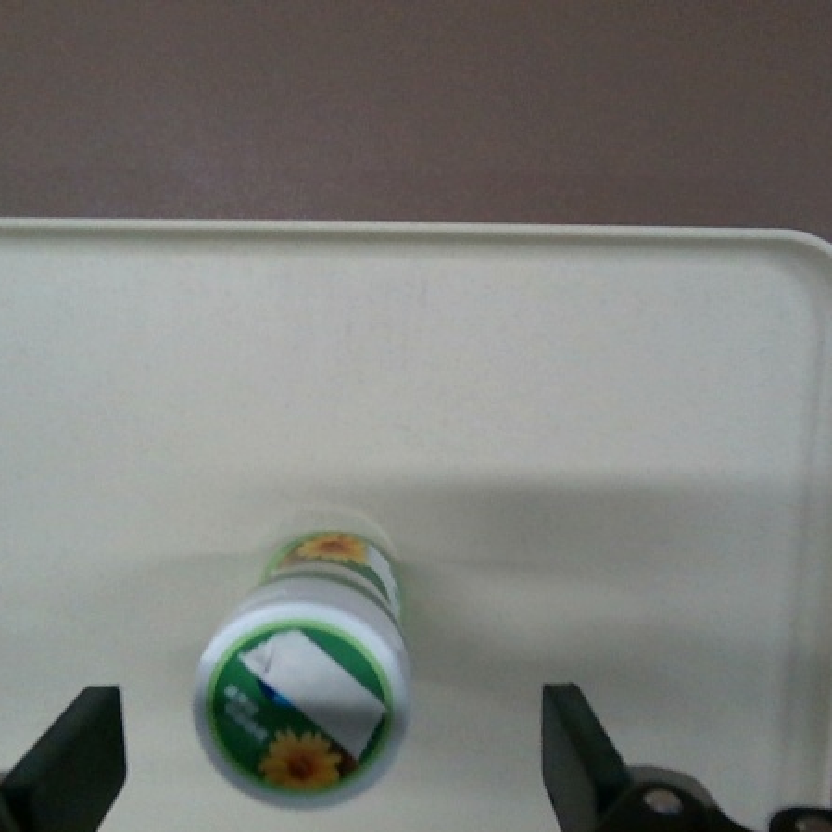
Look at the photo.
Input: whats the distance gripper tips -> the gum located at (302, 688)
Use centimetres. Reply in plain English.
Output: 2.0 cm from the fingertips.
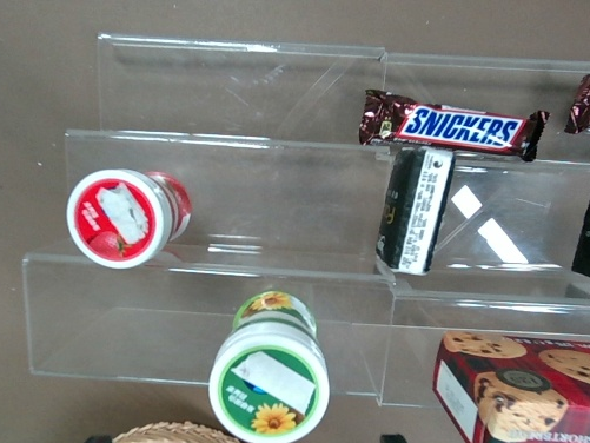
Input: whats the distance gripper tips -> the green gum located at (270, 377)
Use centimetres. Reply in plain English.
Output: 4.9 cm from the fingertips.
